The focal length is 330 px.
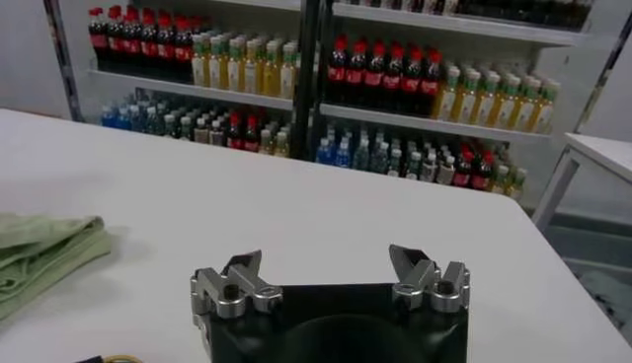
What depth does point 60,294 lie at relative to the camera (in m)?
0.306

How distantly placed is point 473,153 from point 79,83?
166.5 cm

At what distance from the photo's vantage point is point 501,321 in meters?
0.333

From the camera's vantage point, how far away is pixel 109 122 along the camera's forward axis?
4.676 ft

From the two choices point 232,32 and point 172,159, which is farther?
point 232,32

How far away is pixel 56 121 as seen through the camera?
65.2 centimetres

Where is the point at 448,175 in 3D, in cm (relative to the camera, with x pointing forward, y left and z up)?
(130.3, -51.5, 4.2)

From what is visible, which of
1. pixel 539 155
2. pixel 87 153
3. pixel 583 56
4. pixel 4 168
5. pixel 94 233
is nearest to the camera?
pixel 94 233

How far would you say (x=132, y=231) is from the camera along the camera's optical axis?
39.3cm

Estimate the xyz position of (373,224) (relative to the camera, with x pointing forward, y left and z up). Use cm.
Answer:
(46.3, -7.6, -5.5)

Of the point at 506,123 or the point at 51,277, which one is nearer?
the point at 51,277

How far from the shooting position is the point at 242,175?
54.6 centimetres

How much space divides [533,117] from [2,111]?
152.9cm

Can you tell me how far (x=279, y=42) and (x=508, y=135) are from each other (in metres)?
0.939

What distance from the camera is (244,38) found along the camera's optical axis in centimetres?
129.9

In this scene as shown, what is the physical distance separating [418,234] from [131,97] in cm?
161.1

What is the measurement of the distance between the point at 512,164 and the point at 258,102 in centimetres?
105.2

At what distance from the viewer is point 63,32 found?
124.3 centimetres

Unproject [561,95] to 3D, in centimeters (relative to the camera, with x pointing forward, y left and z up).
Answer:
(117.2, -87.3, 32.7)

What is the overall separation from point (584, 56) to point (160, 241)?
139.1cm

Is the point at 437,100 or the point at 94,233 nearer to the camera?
the point at 94,233

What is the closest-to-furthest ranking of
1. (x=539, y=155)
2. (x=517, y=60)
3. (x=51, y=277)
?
(x=51, y=277), (x=539, y=155), (x=517, y=60)

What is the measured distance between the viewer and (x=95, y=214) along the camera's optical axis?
41.4 cm
